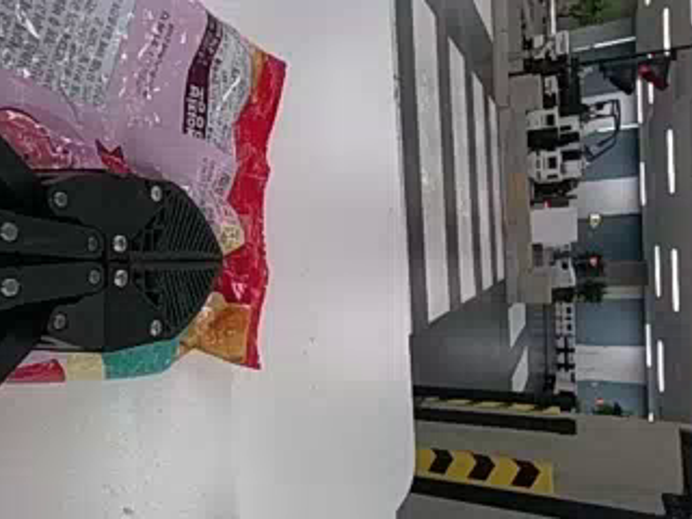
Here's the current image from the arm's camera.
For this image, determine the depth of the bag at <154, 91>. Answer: Roughly 22.4 cm
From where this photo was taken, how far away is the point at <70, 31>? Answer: Roughly 19.9 cm
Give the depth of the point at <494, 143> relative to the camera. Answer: Roughly 571.6 cm
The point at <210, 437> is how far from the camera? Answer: Roughly 26.4 cm
